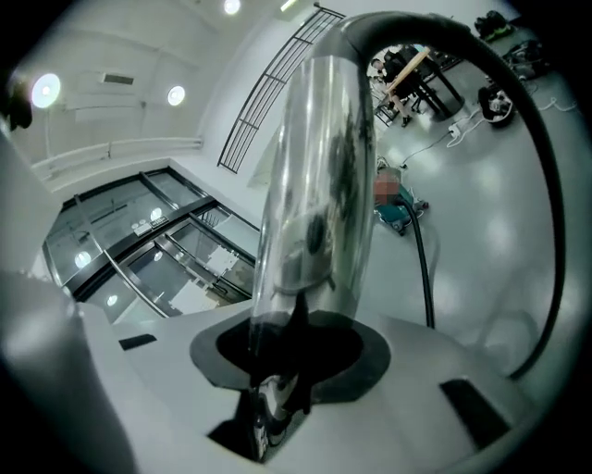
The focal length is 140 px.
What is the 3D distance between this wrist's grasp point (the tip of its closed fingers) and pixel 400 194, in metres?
1.193

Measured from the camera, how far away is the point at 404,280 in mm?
770

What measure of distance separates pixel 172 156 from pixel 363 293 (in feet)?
17.403

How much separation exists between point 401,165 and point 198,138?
18.692ft

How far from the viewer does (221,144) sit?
3842 mm

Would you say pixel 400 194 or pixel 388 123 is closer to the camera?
pixel 400 194

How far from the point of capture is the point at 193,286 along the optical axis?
5.649 feet

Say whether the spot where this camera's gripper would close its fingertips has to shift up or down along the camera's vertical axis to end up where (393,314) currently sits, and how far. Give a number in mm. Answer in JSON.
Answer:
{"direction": "down", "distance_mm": 465}

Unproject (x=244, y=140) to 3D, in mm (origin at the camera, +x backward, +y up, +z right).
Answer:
(-3690, 2778, -1457)

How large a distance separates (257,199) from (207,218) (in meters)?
1.574

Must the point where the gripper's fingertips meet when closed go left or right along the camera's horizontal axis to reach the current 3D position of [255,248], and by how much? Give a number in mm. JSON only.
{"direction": "left", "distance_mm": 832}

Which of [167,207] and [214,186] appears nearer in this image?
[167,207]

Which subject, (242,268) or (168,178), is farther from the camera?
(168,178)

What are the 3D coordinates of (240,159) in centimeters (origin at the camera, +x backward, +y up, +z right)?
(-399.7, 227.6, -163.3)

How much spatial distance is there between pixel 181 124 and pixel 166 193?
241.1cm

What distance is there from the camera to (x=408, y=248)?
879 mm

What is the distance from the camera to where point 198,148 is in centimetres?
396.6

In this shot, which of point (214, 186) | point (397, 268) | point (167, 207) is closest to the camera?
point (397, 268)

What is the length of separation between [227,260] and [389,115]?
5376 mm

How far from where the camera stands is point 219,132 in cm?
366.3

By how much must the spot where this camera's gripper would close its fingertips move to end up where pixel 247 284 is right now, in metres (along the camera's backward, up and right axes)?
(-2.174, -0.865, -0.777)

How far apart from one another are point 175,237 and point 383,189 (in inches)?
117.38

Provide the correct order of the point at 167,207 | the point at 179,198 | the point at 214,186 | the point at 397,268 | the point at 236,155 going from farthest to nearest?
the point at 236,155
the point at 214,186
the point at 179,198
the point at 167,207
the point at 397,268

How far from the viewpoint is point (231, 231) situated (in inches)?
118.67

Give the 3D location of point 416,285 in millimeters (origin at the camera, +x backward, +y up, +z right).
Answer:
(-666, -333, 767)

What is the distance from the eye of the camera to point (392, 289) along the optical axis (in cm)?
81.6

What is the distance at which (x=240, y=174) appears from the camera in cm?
415.3
